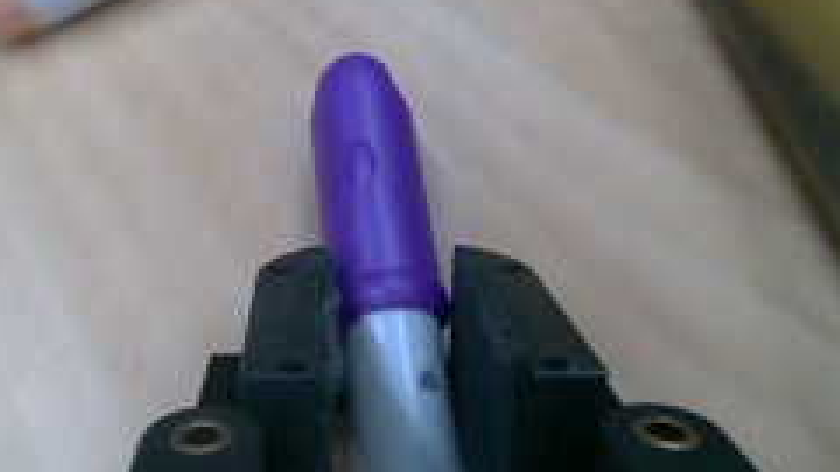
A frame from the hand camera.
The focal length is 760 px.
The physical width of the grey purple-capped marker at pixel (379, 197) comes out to 1.3 cm.
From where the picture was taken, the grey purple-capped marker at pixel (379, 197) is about 9.5 cm away.
